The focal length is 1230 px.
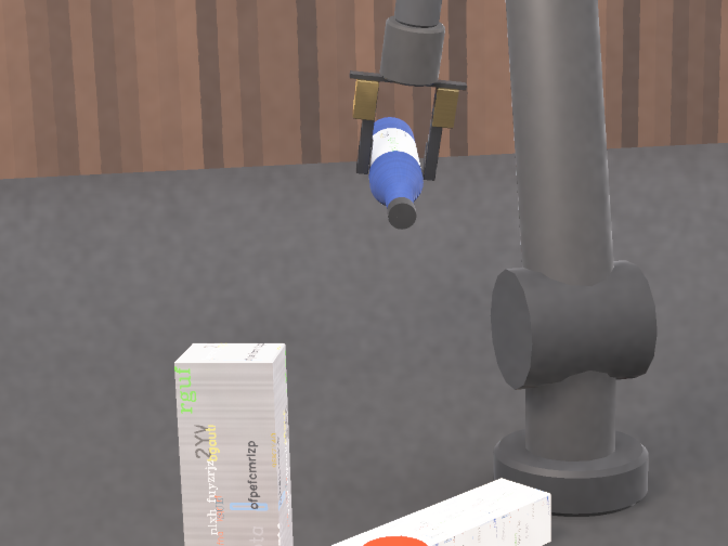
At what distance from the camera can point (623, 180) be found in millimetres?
2896

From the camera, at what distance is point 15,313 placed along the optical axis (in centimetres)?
162.7

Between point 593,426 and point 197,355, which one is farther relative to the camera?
point 593,426

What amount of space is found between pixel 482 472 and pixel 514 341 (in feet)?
0.46

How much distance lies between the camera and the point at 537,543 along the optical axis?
0.84m

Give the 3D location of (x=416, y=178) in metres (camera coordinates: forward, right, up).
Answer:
(1.362, 0.058, 0.105)

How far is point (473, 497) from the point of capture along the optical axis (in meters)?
0.84

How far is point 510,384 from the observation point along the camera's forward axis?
0.92m

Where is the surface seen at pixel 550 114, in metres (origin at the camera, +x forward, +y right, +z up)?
(0.888, 0.135, 0.115)

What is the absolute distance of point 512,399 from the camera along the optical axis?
1.19m

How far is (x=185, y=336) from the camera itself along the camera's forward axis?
1477mm

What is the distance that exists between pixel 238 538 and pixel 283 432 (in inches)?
2.17

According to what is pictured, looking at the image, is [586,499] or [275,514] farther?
[586,499]

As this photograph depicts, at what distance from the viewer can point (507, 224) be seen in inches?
89.29

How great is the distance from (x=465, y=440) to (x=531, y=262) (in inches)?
9.01

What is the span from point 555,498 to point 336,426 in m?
0.28

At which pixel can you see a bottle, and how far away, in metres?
(395,170), 1.353 metres
